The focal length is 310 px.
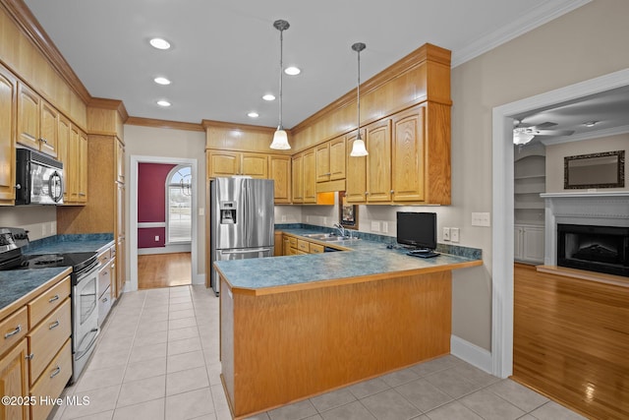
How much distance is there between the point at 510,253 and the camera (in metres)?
2.41

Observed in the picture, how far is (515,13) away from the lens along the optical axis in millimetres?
2127

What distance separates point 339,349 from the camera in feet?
7.33

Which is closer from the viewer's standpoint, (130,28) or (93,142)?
(130,28)

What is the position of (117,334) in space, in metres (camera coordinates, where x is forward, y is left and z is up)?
(3.20, 2.01, -1.27)

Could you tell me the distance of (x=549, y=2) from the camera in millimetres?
2006

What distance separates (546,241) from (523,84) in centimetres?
539

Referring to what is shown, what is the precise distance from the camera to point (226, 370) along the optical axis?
2.19m

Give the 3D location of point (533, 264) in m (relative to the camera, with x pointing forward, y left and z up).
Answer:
(6.59, -4.59, -1.14)

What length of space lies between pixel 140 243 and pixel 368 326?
7810 mm

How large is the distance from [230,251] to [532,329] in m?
3.80

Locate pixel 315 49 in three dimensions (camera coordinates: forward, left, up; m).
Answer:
(2.64, -0.01, 1.35)

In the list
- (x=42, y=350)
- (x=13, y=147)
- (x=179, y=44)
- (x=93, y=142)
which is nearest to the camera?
(x=42, y=350)

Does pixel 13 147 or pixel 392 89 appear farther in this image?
pixel 392 89

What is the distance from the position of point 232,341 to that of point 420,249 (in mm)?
1907

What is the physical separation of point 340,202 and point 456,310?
2.31 meters

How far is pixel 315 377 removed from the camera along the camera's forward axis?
7.08 feet

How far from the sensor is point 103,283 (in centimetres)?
328

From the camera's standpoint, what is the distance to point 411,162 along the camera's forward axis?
2.76 m

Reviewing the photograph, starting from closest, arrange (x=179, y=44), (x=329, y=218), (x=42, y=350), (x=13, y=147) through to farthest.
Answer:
(x=42, y=350), (x=13, y=147), (x=179, y=44), (x=329, y=218)

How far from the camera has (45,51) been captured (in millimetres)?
2576

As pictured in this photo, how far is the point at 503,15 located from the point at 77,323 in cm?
376

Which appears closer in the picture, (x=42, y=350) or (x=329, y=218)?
(x=42, y=350)
